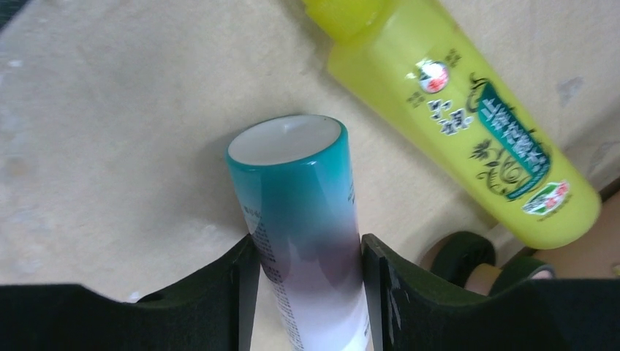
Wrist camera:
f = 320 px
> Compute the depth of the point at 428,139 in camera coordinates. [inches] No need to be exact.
5in
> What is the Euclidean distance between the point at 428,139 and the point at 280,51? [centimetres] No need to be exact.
7cm
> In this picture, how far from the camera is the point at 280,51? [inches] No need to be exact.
5in
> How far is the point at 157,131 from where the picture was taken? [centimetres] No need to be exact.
12cm
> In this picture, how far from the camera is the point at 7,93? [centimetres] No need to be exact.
10cm
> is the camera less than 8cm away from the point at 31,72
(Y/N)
N
